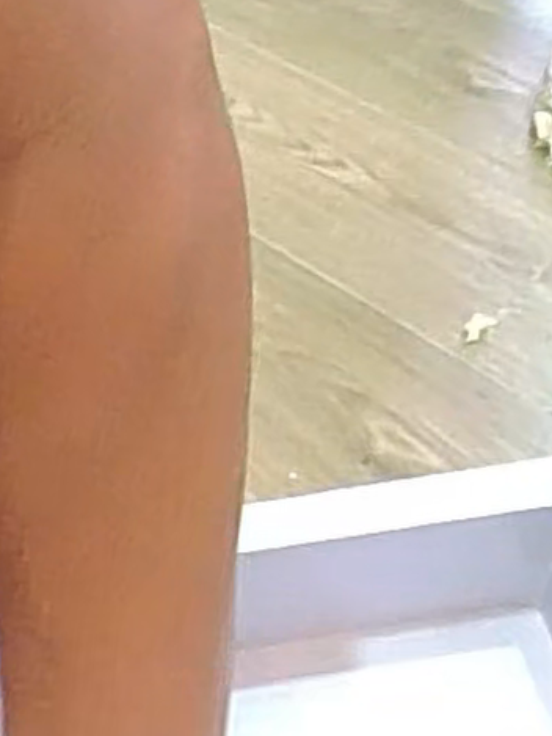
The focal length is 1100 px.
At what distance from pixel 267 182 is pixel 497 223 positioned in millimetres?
201

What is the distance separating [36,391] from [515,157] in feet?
2.729

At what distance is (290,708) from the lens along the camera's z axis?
468mm

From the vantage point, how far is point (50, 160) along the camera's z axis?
8.11 inches

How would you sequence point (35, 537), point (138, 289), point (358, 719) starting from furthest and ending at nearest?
point (358, 719), point (35, 537), point (138, 289)

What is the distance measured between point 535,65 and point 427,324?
1.169 feet

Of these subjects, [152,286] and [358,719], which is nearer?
[152,286]

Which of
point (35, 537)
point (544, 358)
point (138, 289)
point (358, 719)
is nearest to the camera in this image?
point (138, 289)

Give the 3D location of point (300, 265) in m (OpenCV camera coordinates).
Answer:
(0.019, -0.085, 0.917)

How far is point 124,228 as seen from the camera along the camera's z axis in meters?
0.219

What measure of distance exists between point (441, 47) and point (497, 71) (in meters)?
0.063

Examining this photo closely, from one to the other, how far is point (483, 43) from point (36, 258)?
972 mm

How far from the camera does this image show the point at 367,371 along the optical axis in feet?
2.786

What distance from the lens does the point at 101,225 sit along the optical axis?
0.217 m

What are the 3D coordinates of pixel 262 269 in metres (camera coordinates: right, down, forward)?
(-0.012, -0.083, 0.911)

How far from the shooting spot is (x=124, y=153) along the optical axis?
0.215 meters

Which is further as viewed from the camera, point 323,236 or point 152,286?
point 323,236

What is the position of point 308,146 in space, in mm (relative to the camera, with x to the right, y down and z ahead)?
(29, -204, 1012)

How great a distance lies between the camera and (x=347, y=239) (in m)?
0.938

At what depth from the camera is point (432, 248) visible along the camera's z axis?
3.055 feet

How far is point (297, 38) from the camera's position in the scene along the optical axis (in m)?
1.130

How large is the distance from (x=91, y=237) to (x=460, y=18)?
100.2 cm

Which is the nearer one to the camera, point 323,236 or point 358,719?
point 358,719
